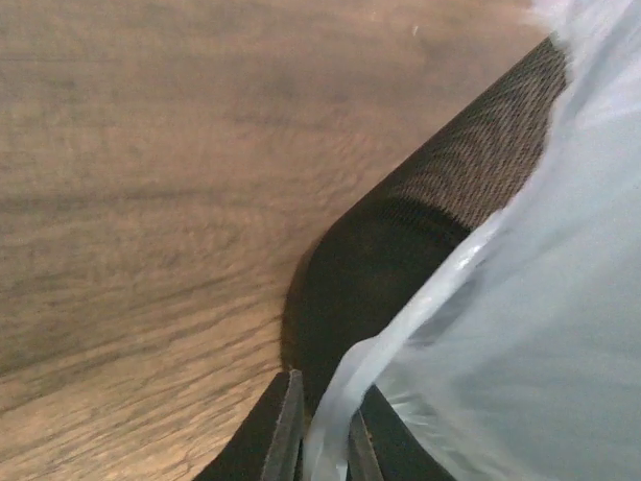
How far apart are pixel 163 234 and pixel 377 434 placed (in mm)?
160

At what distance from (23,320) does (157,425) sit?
0.217 feet

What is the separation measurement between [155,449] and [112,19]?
0.217 metres

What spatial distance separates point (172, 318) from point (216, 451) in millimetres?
61

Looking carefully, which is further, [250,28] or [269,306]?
[250,28]

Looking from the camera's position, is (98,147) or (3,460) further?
(98,147)

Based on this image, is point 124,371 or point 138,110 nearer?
point 124,371

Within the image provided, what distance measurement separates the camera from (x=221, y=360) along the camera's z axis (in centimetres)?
18.8

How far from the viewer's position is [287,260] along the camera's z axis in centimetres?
22.5

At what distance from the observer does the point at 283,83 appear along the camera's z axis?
27.0 centimetres

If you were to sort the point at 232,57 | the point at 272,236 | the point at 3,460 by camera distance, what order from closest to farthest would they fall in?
the point at 3,460 < the point at 272,236 < the point at 232,57

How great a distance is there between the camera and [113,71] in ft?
0.689

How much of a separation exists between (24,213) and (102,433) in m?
0.095

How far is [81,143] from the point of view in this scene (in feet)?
0.621

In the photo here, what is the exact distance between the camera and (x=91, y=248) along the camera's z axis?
0.176 m

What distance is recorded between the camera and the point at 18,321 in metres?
0.154

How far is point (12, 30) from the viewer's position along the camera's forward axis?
19.0 centimetres

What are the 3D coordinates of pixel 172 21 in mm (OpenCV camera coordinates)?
(-87, -129, 241)

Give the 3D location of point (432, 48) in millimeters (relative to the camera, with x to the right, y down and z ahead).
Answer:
(107, -182, 389)

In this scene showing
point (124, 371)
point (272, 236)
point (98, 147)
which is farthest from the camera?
point (272, 236)

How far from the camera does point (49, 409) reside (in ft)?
0.490

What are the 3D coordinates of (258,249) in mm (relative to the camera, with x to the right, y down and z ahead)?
(-33, 5, 219)
